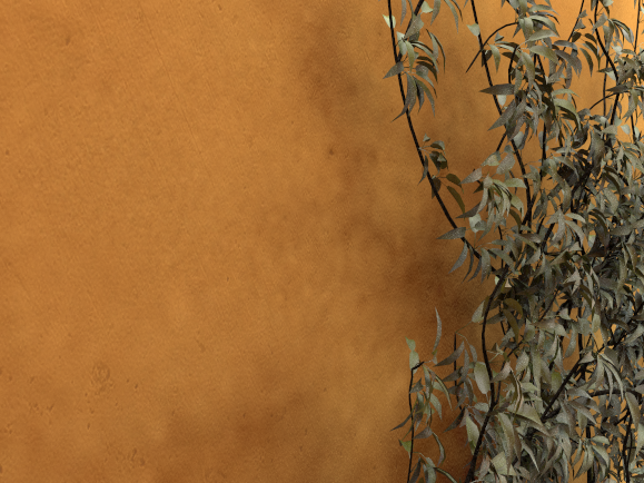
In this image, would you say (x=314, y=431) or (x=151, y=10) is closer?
(x=151, y=10)

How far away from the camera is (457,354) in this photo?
183 cm

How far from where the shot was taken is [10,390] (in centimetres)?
148

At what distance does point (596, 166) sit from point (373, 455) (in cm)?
82

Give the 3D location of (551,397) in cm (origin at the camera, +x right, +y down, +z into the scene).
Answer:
(52, 35, 221)

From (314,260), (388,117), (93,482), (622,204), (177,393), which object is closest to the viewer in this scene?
(93,482)

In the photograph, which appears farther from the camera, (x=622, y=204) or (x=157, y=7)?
(x=622, y=204)

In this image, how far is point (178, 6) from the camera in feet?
5.51

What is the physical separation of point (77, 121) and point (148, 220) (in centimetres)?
21

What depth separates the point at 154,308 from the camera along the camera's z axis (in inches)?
65.6

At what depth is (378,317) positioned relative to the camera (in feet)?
6.95

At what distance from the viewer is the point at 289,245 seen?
190 cm

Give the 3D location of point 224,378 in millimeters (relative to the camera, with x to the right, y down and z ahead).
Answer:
(-175, 247, 1790)

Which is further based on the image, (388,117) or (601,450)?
(388,117)

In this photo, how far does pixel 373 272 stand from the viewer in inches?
82.7

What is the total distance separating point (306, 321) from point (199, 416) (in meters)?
0.31

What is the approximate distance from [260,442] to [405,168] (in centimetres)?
69

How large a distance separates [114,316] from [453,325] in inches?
38.4

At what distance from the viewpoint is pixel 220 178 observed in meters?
1.77

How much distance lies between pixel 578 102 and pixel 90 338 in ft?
5.63

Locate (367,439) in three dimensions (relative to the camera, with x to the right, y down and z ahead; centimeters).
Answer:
(10, 42, 211)

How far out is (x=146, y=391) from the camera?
5.45ft

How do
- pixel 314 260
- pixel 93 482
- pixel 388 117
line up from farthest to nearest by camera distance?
pixel 388 117 → pixel 314 260 → pixel 93 482
